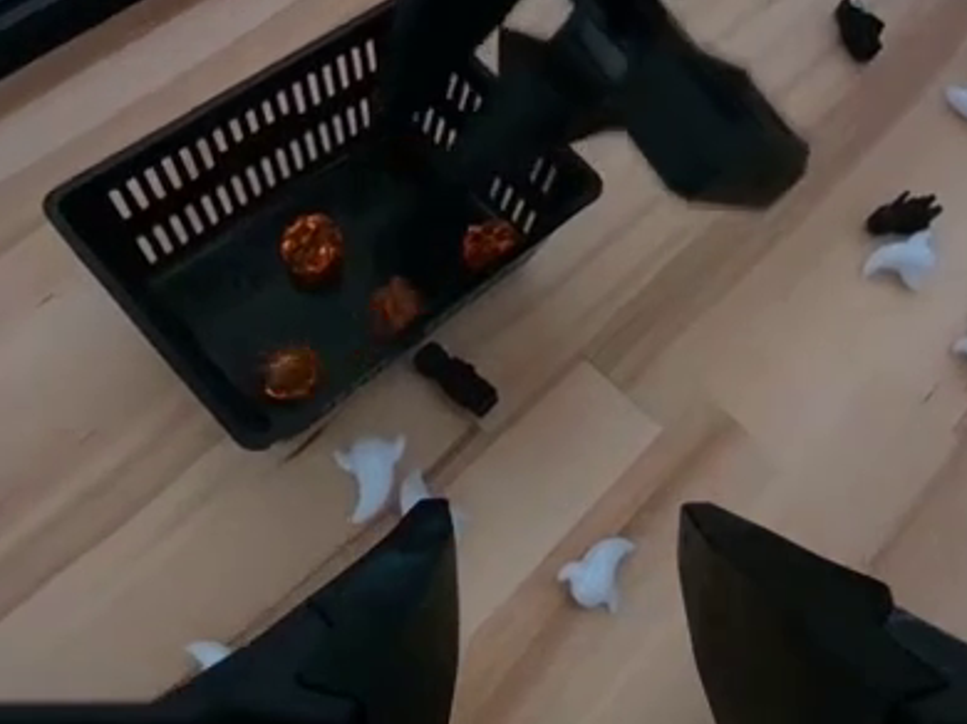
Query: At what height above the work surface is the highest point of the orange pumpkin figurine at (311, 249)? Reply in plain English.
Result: It reaches 1.5 cm.
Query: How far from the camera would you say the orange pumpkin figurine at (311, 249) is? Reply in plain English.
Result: Close to 30.9 cm.
